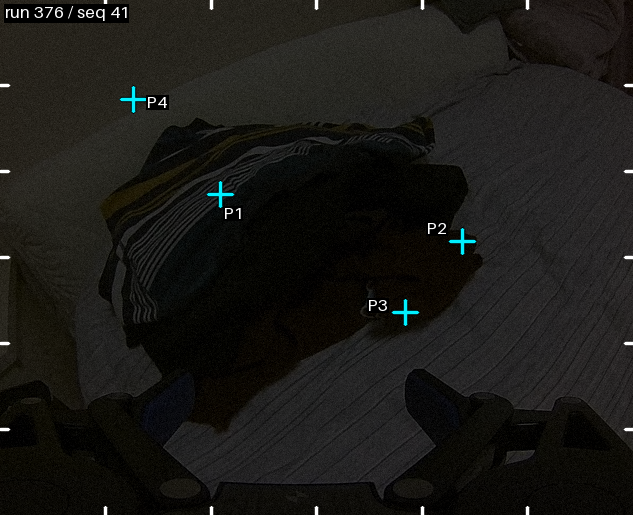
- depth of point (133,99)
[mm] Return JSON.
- {"value_mm": 733}
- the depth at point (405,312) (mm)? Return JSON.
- {"value_mm": 416}
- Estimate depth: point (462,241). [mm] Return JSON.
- {"value_mm": 444}
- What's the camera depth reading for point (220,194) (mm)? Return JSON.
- {"value_mm": 444}
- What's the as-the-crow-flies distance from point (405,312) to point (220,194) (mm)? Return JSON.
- {"value_mm": 245}
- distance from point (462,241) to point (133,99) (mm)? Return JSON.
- {"value_mm": 700}
